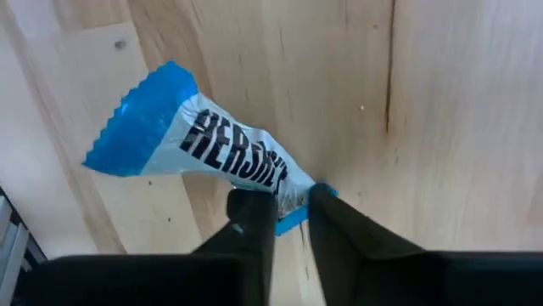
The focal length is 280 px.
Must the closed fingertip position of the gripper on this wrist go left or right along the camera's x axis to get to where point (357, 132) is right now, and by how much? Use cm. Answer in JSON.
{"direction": "right", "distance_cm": 2.1}

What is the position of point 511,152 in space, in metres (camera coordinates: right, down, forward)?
(0.083, 0.000, 0.094)

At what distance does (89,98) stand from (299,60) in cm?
8.5

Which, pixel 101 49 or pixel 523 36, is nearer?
pixel 523 36

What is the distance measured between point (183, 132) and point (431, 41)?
0.259 ft

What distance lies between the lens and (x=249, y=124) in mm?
105

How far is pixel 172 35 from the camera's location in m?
0.095

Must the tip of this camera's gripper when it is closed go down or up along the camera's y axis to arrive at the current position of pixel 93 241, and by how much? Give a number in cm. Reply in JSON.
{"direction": "down", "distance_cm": 3.0}

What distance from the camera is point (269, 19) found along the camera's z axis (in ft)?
0.290

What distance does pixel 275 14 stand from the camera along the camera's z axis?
88 millimetres

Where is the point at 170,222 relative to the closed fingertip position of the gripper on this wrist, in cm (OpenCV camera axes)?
(-5.9, 1.5, 2.4)

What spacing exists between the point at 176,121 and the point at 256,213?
1.33 inches

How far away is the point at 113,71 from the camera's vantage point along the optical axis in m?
0.105

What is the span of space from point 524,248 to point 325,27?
116mm

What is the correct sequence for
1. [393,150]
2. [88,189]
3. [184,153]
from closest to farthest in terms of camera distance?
[184,153] → [393,150] → [88,189]

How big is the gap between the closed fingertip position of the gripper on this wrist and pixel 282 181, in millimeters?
17

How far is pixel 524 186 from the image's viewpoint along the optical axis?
0.098 meters

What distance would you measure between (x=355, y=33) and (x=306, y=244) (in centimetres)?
8.8

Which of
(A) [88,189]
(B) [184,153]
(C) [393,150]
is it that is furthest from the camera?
(A) [88,189]

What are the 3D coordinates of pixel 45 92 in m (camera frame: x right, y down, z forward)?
(-0.093, -0.025, 0.113)

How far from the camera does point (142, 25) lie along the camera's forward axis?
0.096 m

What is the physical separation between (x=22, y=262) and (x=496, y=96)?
0.221 meters

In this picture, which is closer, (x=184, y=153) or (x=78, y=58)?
(x=184, y=153)

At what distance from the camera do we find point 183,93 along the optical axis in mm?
77

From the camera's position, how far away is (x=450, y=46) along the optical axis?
84 millimetres

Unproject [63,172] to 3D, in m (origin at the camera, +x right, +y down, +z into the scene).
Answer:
(-0.099, 0.010, 0.131)

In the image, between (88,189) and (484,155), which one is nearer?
(484,155)
